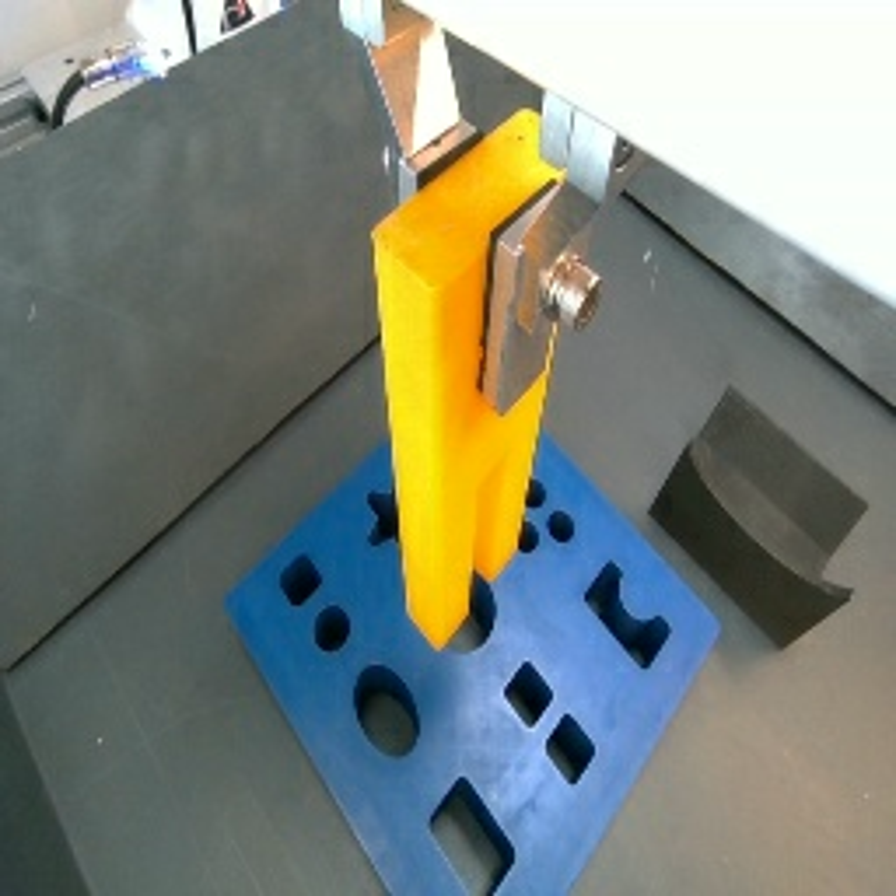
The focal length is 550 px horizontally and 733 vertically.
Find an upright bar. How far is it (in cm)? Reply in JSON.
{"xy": [456, 386], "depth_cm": 13.7}
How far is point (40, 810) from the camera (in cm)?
32.8
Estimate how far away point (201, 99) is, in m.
0.36
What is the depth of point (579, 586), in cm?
36.0
